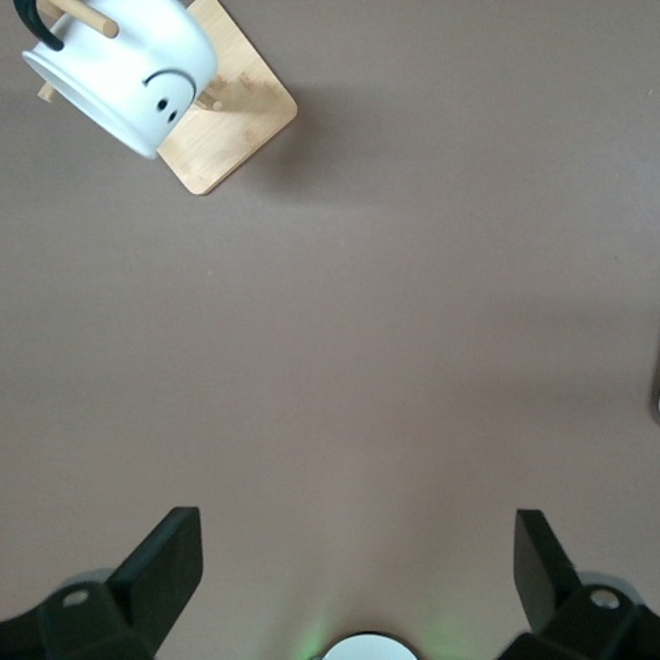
Along the tool axis, the black loop handle sits beyond the tool tip by 0.165 m.
Along the tool axis, the cup sits beyond the tool tip by 0.182 m.
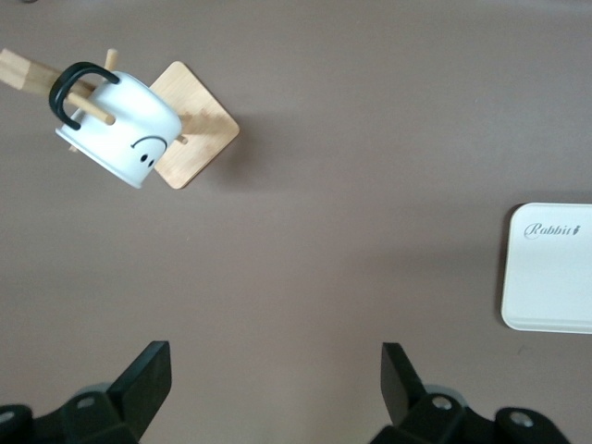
Along the tool axis, the cup sits beyond the tool tip by 0.186 m.
Along the tool axis, the black loop handle sits beyond the tool tip by 0.161 m.
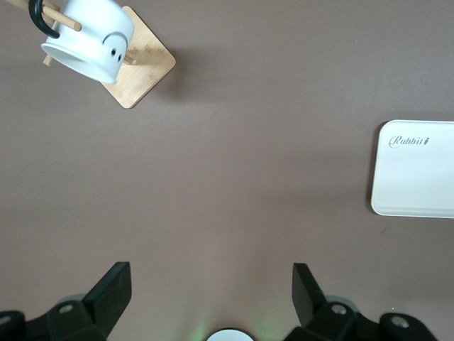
Along the tool axis, the cup sits beyond the tool tip by 0.188 m.
Along the tool axis, the black loop handle sits beyond the tool tip by 0.167 m.
